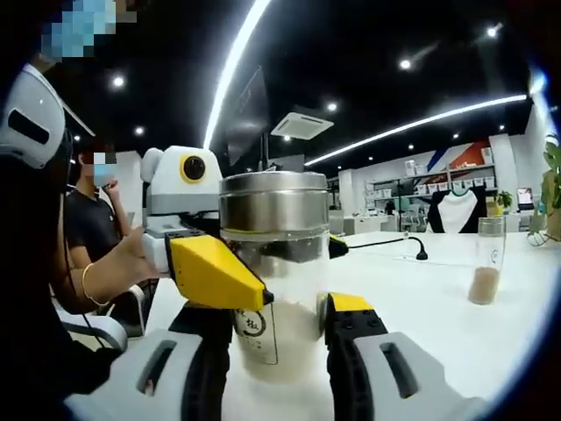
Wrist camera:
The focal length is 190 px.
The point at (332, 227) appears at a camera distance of 261.0 cm.
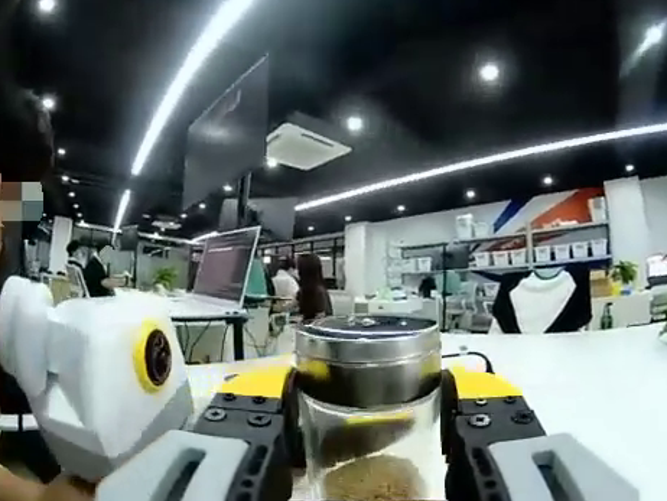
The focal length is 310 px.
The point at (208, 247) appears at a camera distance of 104.9 cm.
